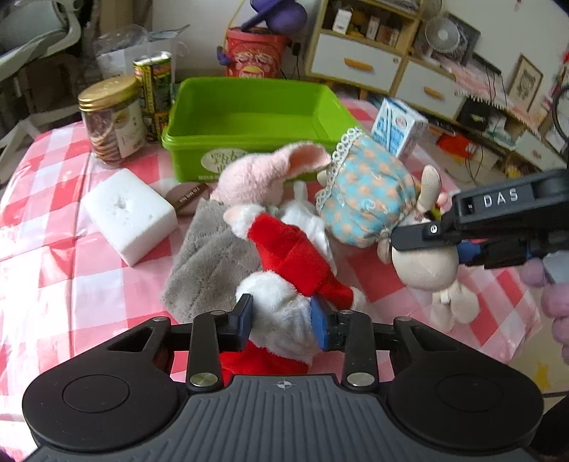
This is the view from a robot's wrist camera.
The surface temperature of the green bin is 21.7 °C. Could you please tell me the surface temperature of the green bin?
The surface temperature of the green bin is 21.7 °C.
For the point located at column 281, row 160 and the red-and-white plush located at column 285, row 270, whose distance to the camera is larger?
The point located at column 281, row 160
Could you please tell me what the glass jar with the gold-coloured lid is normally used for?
A jar like that is normally used for storing food or other small items.
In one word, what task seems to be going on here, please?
Tidying
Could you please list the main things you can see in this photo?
I can see several plush toys, a green bin, a glass jar, a can, a white block-shaped object, a checkered tablecloth, drawers and black gripper parts.
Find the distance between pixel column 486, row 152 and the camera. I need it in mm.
1149 mm
